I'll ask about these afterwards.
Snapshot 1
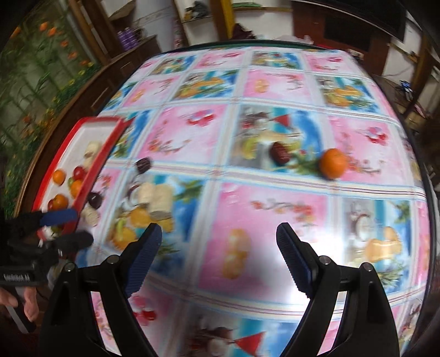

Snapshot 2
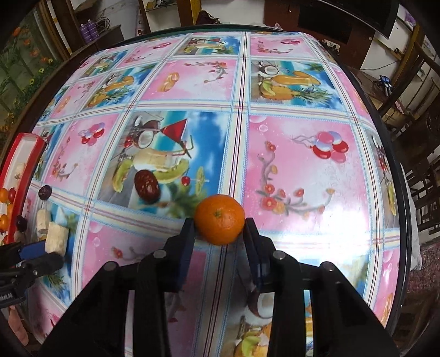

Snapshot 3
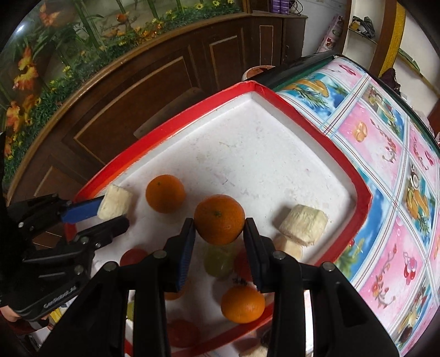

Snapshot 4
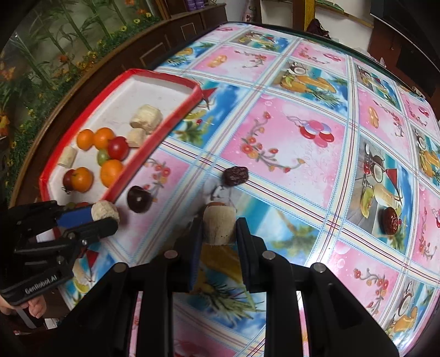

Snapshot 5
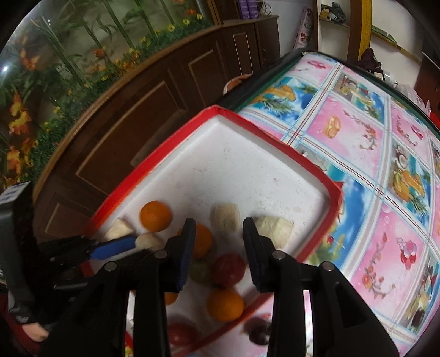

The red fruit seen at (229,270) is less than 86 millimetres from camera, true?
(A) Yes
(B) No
B
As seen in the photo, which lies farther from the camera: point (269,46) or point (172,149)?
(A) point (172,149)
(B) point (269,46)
B
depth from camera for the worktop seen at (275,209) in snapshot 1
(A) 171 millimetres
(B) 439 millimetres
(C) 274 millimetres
A
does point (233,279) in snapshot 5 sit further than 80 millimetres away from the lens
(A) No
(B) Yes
B
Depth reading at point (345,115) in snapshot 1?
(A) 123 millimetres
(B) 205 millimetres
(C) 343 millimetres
B
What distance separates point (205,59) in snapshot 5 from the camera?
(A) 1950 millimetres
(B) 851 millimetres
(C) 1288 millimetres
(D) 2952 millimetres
B
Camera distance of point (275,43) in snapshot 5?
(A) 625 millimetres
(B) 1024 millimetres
B
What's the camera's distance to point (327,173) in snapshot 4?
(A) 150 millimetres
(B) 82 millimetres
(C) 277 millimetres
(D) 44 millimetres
A
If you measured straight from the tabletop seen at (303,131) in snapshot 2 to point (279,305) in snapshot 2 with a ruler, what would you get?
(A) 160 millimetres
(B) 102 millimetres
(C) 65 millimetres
A
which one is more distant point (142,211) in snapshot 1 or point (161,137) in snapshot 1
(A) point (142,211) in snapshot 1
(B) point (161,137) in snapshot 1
B
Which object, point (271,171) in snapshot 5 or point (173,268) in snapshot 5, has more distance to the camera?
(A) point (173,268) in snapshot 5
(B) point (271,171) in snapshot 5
B
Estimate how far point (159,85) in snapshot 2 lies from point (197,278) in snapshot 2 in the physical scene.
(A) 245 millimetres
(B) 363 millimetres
A
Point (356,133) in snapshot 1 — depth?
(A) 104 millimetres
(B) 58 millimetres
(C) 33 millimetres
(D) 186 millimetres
D
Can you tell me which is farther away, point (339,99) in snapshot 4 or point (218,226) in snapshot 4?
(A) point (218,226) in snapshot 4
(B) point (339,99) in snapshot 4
B
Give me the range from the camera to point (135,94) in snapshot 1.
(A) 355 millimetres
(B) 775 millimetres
A
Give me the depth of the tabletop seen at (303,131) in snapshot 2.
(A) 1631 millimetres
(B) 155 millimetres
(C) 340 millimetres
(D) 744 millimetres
B
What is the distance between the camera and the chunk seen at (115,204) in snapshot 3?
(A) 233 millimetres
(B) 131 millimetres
B
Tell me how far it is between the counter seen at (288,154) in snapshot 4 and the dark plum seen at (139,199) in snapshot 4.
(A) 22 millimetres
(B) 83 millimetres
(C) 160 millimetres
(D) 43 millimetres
C
